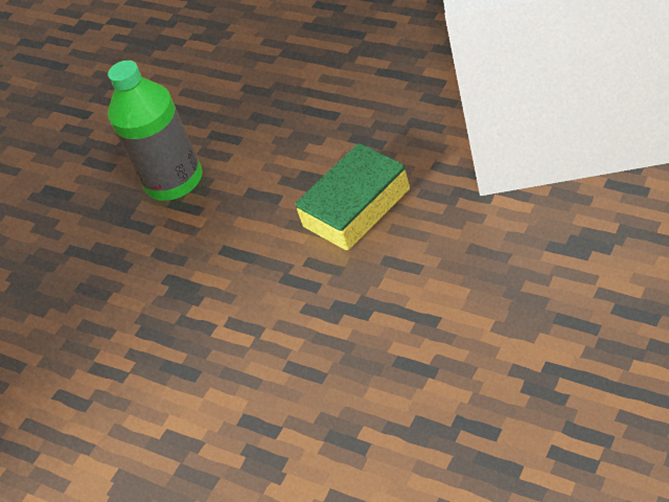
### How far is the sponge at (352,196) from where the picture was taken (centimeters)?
118

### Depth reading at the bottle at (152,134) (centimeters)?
122

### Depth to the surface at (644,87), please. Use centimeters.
109

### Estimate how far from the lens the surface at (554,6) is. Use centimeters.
102

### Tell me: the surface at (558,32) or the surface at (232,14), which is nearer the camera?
surface at (558,32)

